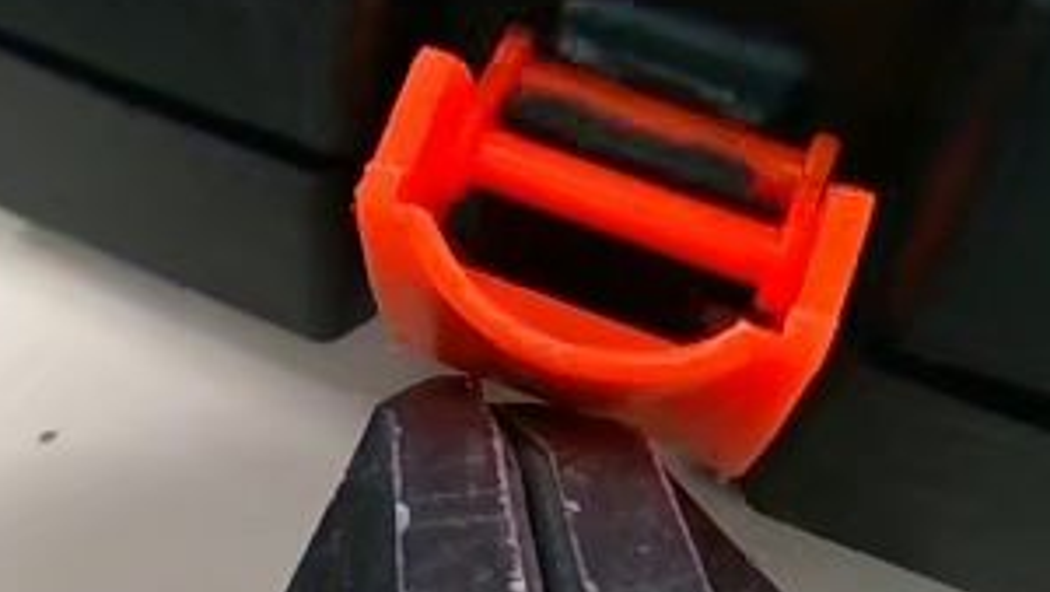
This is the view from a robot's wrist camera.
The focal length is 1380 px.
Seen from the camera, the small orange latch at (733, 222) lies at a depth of 78 mm.
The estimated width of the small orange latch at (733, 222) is 26 mm.
